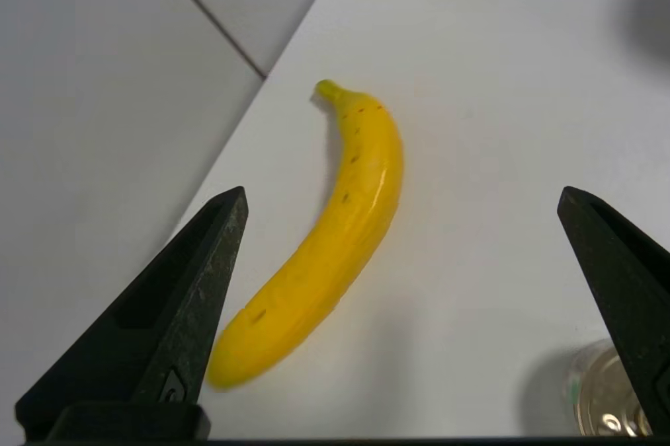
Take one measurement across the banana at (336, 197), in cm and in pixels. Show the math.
Actual span ~ 16.5 cm
Opposite edges: (270, 367), (375, 99)
Span in pixels = sqrt((375 - 270)**2 + (367 - 99)**2) = 288 px
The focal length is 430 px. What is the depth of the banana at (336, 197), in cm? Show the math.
Depth = focal length * actual span / span in pixels = 430 * 16.5 / 288 = 24.6 cm
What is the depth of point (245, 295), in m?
0.279
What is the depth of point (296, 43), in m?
0.314
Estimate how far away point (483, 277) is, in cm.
24.5
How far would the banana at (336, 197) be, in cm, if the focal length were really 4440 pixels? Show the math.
Depth = focal length * actual span / span in pixels = 4440 * 16.5 / 288 = 254.4 cm
